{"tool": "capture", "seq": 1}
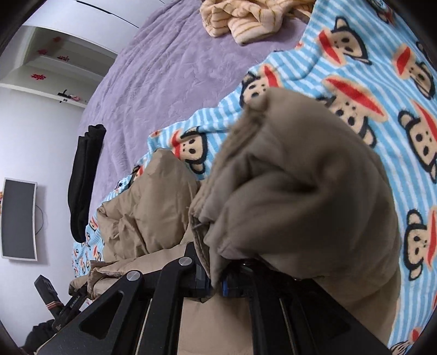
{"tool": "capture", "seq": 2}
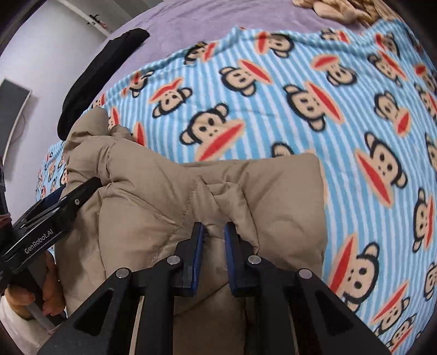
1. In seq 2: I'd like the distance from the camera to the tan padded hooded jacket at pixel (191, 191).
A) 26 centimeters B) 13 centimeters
B)
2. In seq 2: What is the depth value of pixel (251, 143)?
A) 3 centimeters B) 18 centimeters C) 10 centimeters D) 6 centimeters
B)
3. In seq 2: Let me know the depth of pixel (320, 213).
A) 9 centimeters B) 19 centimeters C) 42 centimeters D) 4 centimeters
A)
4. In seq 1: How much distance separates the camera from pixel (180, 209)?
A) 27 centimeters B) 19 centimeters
B)
